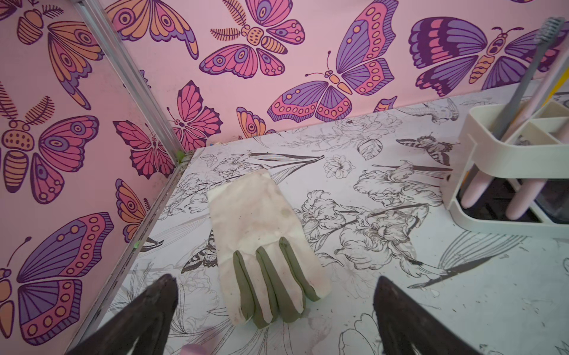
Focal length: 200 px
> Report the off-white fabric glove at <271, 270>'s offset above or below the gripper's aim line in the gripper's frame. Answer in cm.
12.2 centimetres down
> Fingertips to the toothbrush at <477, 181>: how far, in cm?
~26.2 centimetres
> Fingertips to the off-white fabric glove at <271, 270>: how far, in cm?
~16.3 centimetres
